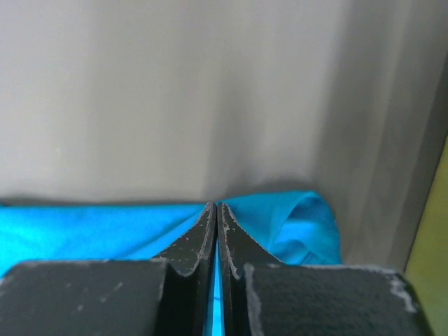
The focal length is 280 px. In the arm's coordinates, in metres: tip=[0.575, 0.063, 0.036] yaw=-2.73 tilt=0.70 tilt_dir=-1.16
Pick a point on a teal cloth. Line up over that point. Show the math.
Teal cloth: pixel (294, 224)
Going straight down, the gripper lands at: (217, 203)
Gap right in the picture ≈ 0.043 m
Gap up in the picture ≈ -0.009 m
Picture right, in the arm's axes = (cos(yaw), sin(yaw)) = (cos(-2.73), sin(-2.73)) = (-0.916, -0.400)
Picture up, in the arm's axes = (-sin(yaw), cos(yaw)) = (0.400, -0.916)
Move = gap right · picture right + gap up · picture up = 0.043 · (-0.916, -0.400) + (-0.009) · (0.400, -0.916) = (-0.043, -0.009) m
Goal = tip + move = (0.575, 0.063) + (-0.043, -0.009) = (0.532, 0.054) m
Length of the move = √((-0.043)² + (-0.009)²) = 0.044 m
Lined up to begin with (within 0.02 m)? 0.044 ≥ 0.02, so no
